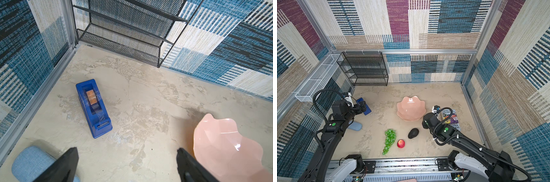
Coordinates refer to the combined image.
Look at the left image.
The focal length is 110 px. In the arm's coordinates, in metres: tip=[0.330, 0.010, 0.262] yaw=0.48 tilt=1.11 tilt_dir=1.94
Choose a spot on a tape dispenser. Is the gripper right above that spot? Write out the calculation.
Tape dispenser: pixel (94, 107)
Going straight down, the gripper lands at: (106, 170)
Offset right in the image ≈ -0.053 m
Offset up in the image ≈ 0.141 m
Image right, in the arm's axes = (cos(yaw), sin(yaw)) = (cos(0.48), sin(0.48)) = (0.887, 0.462)
Image up, in the arm's axes = (-sin(yaw), cos(yaw)) = (-0.462, 0.887)
Move = offset right × image right + offset up × image up = -0.053 × (0.887, 0.462) + 0.141 × (-0.462, 0.887) = (-0.112, 0.101) m
Target = tip + move = (0.330, 0.010) + (-0.112, 0.101) = (0.218, 0.111) m
Length of the move = √((-0.112)² + 0.101²) = 0.151 m
Lined up (within 0.02 m)? 0.151 ≥ 0.02, so no
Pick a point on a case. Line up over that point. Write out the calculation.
Case: pixel (32, 161)
Going straight down, the gripper lands at: (106, 170)
Offset right in the image ≈ -0.165 m
Offset up in the image ≈ 0.014 m
Image right, in the arm's axes = (cos(yaw), sin(yaw)) = (cos(0.48), sin(0.48)) = (0.887, 0.462)
Image up, in the arm's axes = (-sin(yaw), cos(yaw)) = (-0.462, 0.887)
Move = offset right × image right + offset up × image up = -0.165 × (0.887, 0.462) + 0.014 × (-0.462, 0.887) = (-0.153, -0.064) m
Target = tip + move = (0.330, 0.010) + (-0.153, -0.064) = (0.177, -0.054) m
Length of the move = √((-0.153)² + (-0.064)²) = 0.166 m
Lined up to begin with (within 0.02 m)? 0.166 ≥ 0.02, so no
